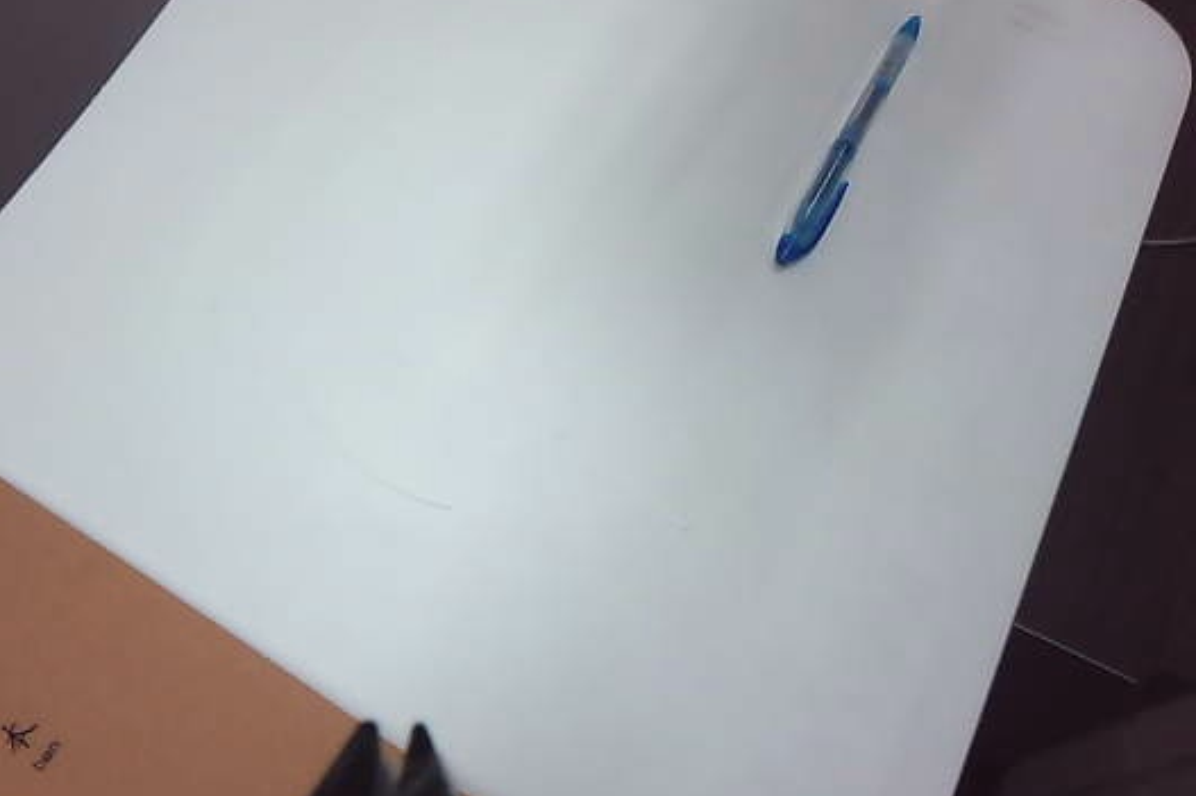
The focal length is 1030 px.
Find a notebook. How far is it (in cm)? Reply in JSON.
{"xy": [87, 701], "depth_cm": 36.4}
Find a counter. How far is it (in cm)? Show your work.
Pixel: (493, 375)
Edges: (17, 197), (1037, 540)
Size in pixels = sqrt((1037 - 17)^2 + (540 - 197)^2) = 1076 px
True size ≈ 44.0 cm
Depth = focal length * true size / size in pixels = 1030 * 44.0 / 1076 = 42.1 cm
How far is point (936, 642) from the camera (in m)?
0.371
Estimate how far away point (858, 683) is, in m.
0.366
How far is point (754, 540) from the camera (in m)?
0.387
